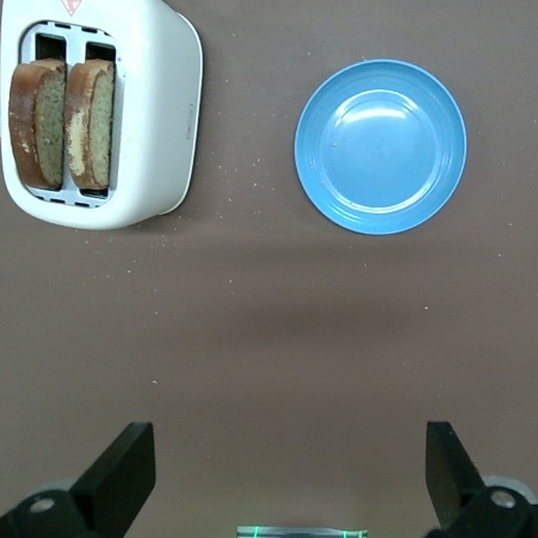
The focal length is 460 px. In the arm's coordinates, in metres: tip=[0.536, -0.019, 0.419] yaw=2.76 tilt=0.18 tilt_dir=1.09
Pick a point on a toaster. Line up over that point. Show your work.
Toaster: at (76, 13)
Where the gripper would land: (319, 216)
Gap right in the image ~ -0.189 m
Gap up in the image ~ 0.201 m
Image right, in the arm's axes = (cos(yaw), sin(yaw)) = (cos(2.76), sin(2.76)) = (-0.928, 0.372)
Image up, in the arm's axes = (-sin(yaw), cos(yaw)) = (-0.372, -0.928)
Move = gap right * image right + gap up * image up = -0.189 * (-0.928, 0.372) + 0.201 * (-0.372, -0.928) = (0.101, -0.257) m
Target = tip + move = (0.536, -0.019) + (0.101, -0.257) = (0.637, -0.276) m
Length of the move = sqrt(0.101**2 + (-0.257)**2) = 0.276 m
Lined up before the move (within 0.02 m)? 0.276 >= 0.02, so no
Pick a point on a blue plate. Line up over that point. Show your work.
Blue plate: at (382, 129)
Where the gripper would land: (319, 216)
Gap right in the image ~ 0.077 m
Gap up in the image ~ 0.103 m
Image right, in the arm's axes = (cos(yaw), sin(yaw)) = (cos(2.76), sin(2.76)) = (-0.928, 0.372)
Image up, in the arm's axes = (-sin(yaw), cos(yaw)) = (-0.372, -0.928)
Move = gap right * image right + gap up * image up = 0.077 * (-0.928, 0.372) + 0.103 * (-0.372, -0.928) = (-0.110, -0.067) m
Target = tip + move = (0.536, -0.019) + (-0.110, -0.067) = (0.426, -0.086) m
Length of the move = sqrt((-0.110)**2 + (-0.067)**2) = 0.129 m
Lined up before the move (within 0.02 m)? 0.129 >= 0.02, so no
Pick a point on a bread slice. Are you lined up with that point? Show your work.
Bread slice: at (93, 78)
Where the gripper would land: (319, 216)
Gap right in the image ~ -0.167 m
Gap up in the image ~ 0.147 m
Image right, in the arm's axes = (cos(yaw), sin(yaw)) = (cos(2.76), sin(2.76)) = (-0.928, 0.372)
Image up, in the arm's axes = (-sin(yaw), cos(yaw)) = (-0.372, -0.928)
Move = gap right * image right + gap up * image up = -0.167 * (-0.928, 0.372) + 0.147 * (-0.372, -0.928) = (0.100, -0.199) m
Target = tip + move = (0.536, -0.019) + (0.100, -0.199) = (0.636, -0.218) m
Length of the move = sqrt(0.100**2 + (-0.199)**2) = 0.223 m
Lined up (within 0.02 m)? 0.223 >= 0.02, so no
